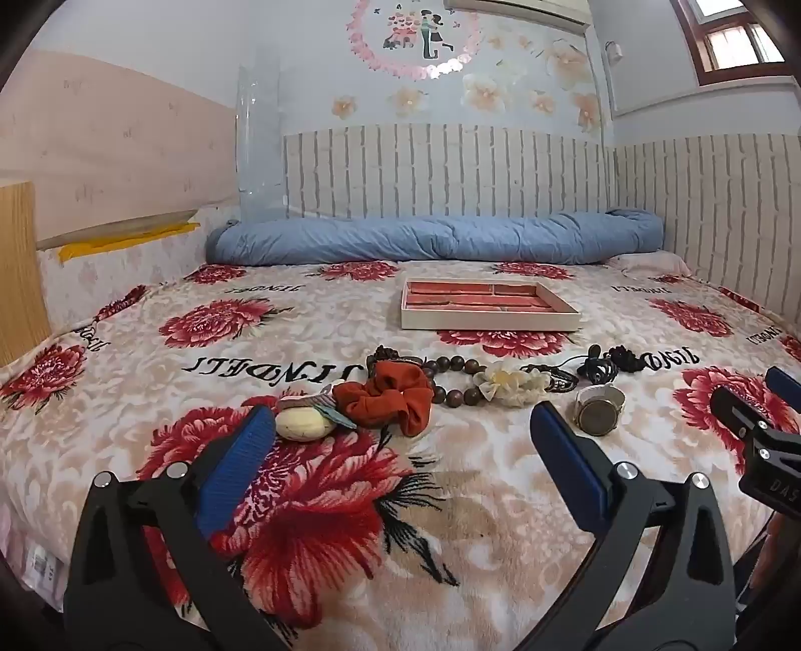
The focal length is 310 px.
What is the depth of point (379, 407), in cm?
27.1
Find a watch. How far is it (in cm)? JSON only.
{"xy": [599, 405], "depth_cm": 24.7}
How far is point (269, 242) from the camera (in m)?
1.099
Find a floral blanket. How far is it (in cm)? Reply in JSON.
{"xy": [443, 539], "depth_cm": 16.5}
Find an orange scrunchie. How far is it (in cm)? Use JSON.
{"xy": [399, 394], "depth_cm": 28.4}
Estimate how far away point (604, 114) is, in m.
1.197
